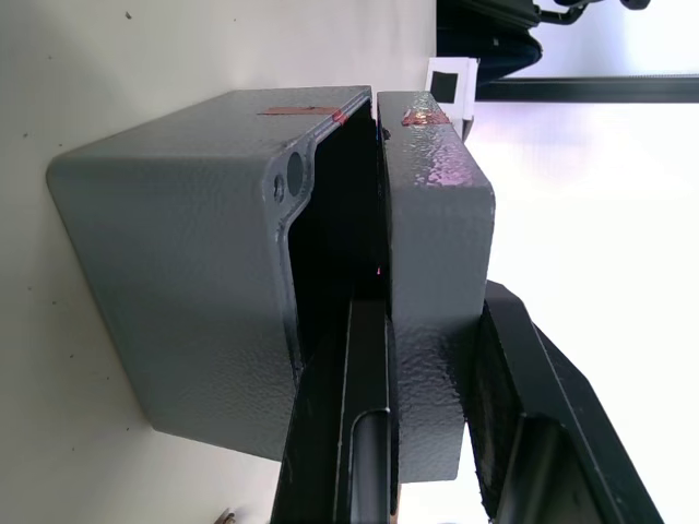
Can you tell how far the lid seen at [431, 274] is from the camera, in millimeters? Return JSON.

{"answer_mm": 70}

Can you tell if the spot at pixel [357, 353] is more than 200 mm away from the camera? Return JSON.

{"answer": false}

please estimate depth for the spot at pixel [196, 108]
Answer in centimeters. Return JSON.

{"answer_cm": 10.7}

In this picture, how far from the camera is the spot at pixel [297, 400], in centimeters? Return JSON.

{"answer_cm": 6.3}

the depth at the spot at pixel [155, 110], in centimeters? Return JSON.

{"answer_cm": 9.7}

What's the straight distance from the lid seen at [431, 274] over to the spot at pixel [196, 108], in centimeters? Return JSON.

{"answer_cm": 7.6}

